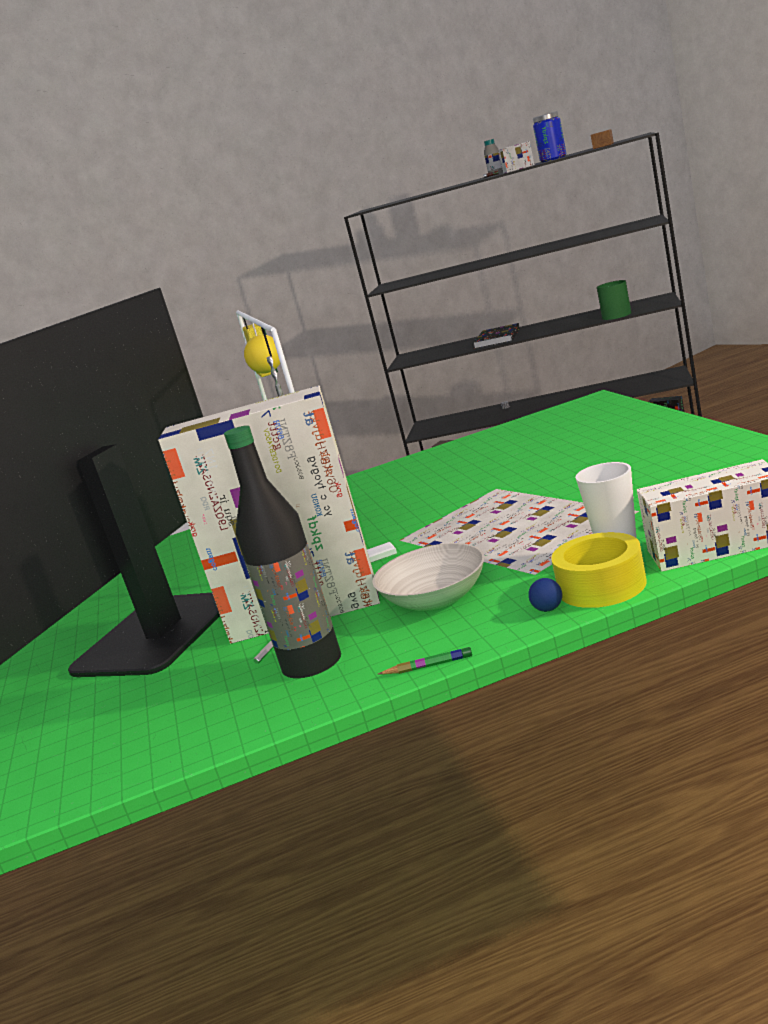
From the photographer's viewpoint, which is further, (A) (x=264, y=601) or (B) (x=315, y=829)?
(B) (x=315, y=829)

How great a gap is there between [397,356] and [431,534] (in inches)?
66.63

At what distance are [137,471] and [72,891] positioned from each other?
116.6 centimetres

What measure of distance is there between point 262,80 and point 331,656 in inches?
112.36

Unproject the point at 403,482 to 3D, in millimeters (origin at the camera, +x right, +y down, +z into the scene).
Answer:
(36, -54, 1724)

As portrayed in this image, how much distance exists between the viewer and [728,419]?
3.801 metres

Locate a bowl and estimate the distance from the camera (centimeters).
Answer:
(430,576), 127.1 centimeters

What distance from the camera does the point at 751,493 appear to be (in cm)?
109.9

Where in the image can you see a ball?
(260, 354)

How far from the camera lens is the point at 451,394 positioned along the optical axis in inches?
158.90

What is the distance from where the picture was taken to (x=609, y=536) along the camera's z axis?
1150 mm

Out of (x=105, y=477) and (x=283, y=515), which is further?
(x=105, y=477)

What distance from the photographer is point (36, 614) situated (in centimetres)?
115.1

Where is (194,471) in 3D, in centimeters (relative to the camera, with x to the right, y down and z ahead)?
(-23.8, -5.1, 118.2)

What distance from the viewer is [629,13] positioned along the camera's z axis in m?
4.304

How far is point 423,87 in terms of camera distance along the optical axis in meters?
3.749

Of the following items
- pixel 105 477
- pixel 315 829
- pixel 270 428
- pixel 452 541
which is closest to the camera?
pixel 270 428

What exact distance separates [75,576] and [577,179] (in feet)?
12.031

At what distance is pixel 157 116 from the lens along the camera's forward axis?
3184 mm
